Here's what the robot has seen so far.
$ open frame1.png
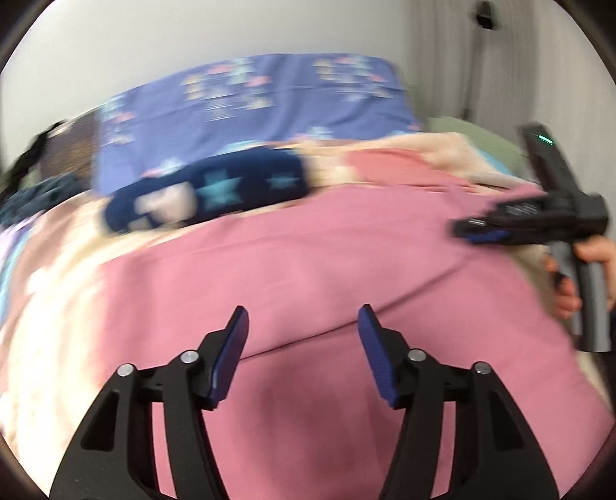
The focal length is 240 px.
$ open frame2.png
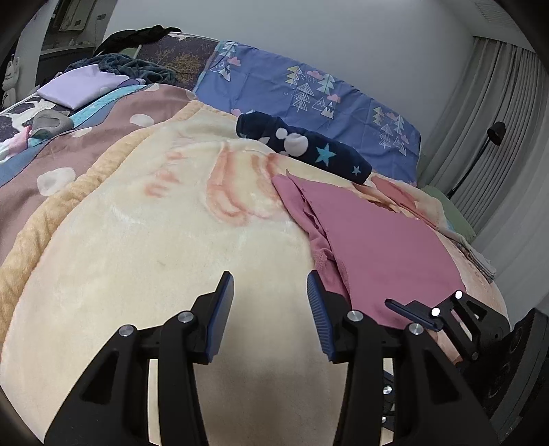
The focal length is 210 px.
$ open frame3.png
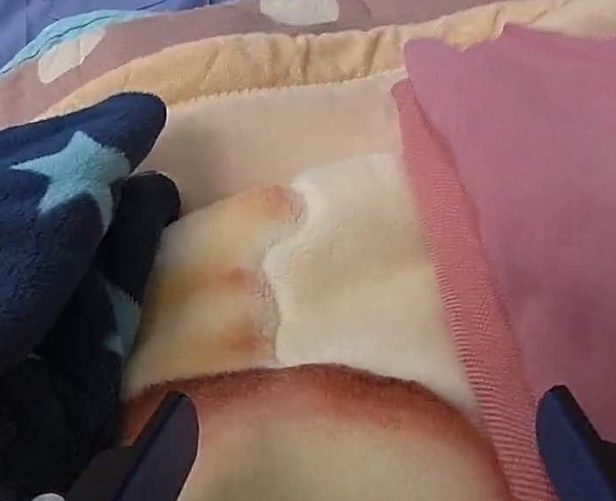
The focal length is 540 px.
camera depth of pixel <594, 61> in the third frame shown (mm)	246
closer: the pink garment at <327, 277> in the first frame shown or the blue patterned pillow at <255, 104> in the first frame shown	pink garment
